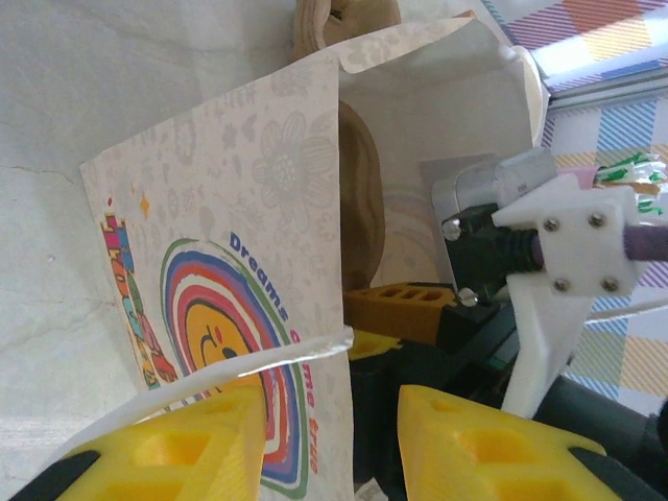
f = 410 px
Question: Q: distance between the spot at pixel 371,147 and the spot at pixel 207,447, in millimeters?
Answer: About 177 mm apart.

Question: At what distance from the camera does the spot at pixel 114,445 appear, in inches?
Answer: I'd say 2.5 in.

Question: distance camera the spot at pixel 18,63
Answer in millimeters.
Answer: That's 268 mm.

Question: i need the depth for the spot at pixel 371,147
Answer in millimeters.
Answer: It's 215 mm away.

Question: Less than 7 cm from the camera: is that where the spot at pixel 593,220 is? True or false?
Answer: false

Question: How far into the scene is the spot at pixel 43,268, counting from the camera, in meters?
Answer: Its depth is about 0.283 m.

